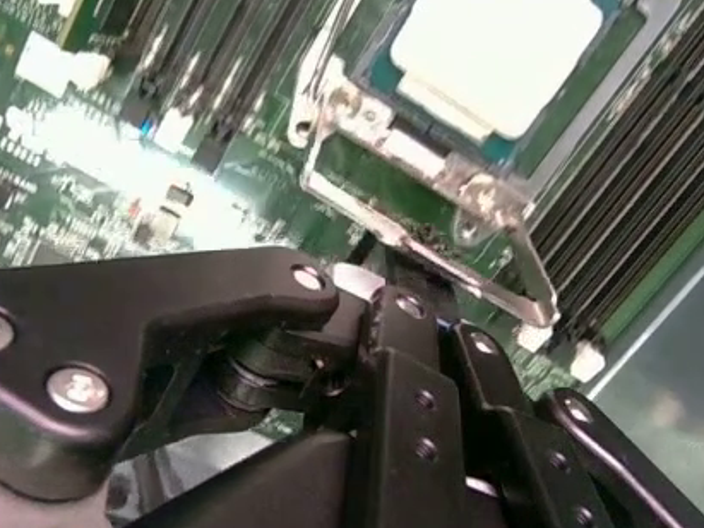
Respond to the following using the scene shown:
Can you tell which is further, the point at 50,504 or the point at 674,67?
the point at 674,67

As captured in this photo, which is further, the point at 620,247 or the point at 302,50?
the point at 620,247

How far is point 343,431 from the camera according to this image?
0.306 ft

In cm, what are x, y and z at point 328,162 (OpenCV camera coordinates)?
(-0.7, -2.8, 19.3)

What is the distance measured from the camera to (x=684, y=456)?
173 mm

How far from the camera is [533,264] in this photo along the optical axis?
19.5cm

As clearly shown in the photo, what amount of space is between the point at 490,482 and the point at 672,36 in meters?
0.142

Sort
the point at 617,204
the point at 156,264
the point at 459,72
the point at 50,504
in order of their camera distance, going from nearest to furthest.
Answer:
the point at 50,504 → the point at 156,264 → the point at 459,72 → the point at 617,204

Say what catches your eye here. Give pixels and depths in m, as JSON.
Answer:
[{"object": "cpu cover", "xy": [343, 119], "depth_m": 0.183}]

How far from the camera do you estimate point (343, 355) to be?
0.386 feet

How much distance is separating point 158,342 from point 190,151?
9.8cm

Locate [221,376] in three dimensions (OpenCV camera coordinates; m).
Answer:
(-0.022, 0.019, 0.112)

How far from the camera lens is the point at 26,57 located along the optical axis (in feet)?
0.591

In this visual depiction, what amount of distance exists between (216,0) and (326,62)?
31mm

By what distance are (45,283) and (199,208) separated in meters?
0.119

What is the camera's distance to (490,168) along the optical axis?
0.623 ft

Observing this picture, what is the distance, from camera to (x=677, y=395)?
18.6 cm

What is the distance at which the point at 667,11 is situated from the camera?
0.588ft
